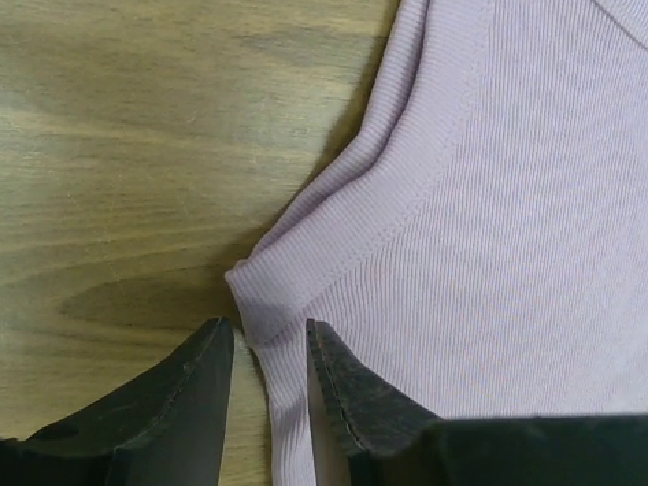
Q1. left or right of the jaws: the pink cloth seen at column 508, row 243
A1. right

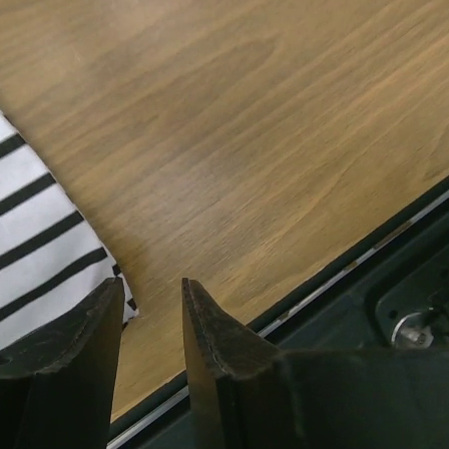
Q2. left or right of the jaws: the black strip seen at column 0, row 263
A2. left

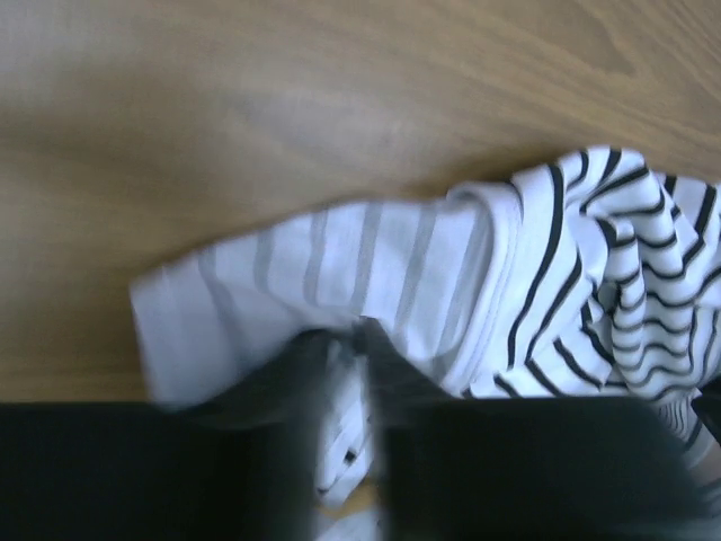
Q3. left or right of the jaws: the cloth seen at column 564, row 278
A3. right

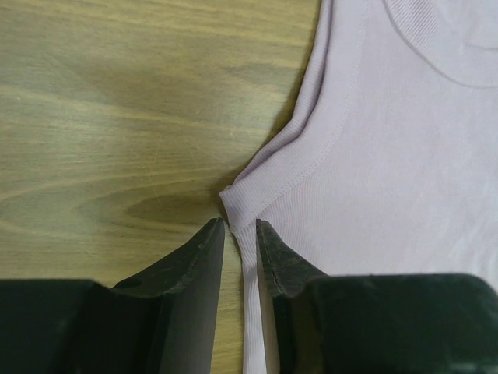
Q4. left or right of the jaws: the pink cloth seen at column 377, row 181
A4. right

